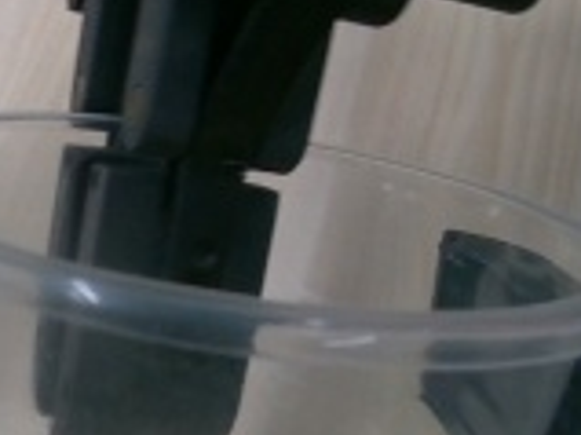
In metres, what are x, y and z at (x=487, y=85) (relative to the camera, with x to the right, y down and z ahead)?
(0.054, -0.037, 0.243)

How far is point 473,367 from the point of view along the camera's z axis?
0.214 ft

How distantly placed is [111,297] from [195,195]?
0.150ft

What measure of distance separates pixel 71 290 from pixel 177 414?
13mm

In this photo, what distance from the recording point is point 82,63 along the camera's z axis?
0.118 metres

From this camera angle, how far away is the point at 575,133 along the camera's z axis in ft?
0.755

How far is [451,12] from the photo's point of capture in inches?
10.32

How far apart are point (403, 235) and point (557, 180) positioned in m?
0.111

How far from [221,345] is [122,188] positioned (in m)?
0.051

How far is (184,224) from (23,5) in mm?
214

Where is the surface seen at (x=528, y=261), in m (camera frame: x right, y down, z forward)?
(0.027, 0.005, 0.099)

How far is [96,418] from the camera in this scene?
0.195ft

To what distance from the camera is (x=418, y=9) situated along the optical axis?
264mm

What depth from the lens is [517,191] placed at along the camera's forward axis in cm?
21.9

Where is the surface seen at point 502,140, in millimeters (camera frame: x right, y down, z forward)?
(55, -20, 230)

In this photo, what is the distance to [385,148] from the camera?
230 mm

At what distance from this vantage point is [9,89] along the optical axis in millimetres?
254
